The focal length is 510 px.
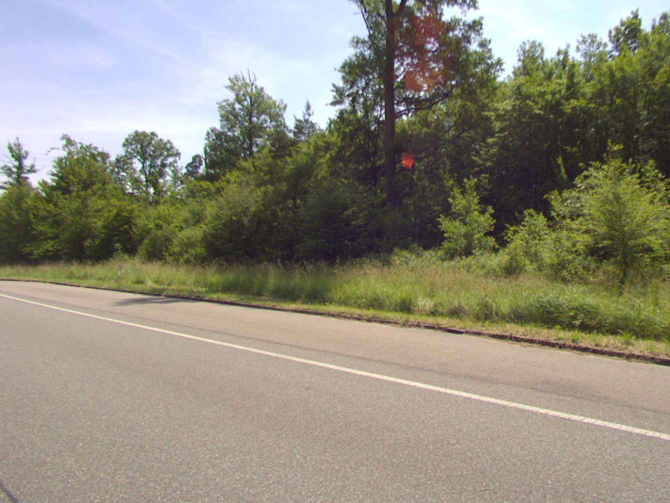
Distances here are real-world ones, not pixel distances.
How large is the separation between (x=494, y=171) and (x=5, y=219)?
47.7 m

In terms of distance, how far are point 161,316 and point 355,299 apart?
219 inches

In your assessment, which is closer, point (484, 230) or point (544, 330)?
point (544, 330)

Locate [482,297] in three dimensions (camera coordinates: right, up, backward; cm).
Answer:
(365, -111, -1239)

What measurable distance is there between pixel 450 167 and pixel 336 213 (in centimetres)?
1048

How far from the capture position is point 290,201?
27.4 meters

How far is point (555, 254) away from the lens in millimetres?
18676

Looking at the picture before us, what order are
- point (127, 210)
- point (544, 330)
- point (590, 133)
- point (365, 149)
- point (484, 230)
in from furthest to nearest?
point (127, 210)
point (365, 149)
point (590, 133)
point (484, 230)
point (544, 330)

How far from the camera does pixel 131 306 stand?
15.7m

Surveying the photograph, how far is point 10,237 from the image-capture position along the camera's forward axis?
53.3 meters

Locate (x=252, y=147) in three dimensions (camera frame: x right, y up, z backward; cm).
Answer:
(-1051, 1312, -6775)

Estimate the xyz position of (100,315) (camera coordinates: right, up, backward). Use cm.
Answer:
(-588, -157, -1376)

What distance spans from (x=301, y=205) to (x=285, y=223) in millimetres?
3330

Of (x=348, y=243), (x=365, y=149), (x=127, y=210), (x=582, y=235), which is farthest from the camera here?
(x=127, y=210)

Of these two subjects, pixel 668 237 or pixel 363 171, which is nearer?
pixel 668 237

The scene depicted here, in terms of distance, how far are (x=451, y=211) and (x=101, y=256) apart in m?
31.0

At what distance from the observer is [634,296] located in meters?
10.8

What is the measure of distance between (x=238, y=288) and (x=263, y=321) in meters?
9.64

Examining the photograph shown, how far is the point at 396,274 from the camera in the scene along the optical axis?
1631 cm

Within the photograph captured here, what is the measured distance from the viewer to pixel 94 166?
5064 cm

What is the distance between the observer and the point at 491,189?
2681cm

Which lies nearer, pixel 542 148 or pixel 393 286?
pixel 393 286

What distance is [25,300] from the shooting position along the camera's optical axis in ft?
62.6
